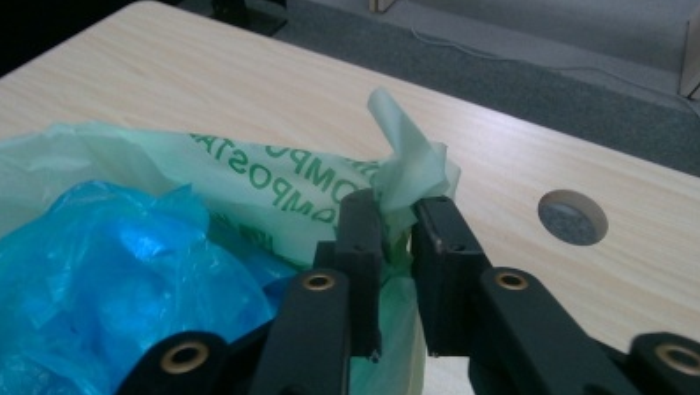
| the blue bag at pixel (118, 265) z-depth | 96mm. |
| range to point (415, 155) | 105mm. |
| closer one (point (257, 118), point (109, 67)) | Point (257, 118). |
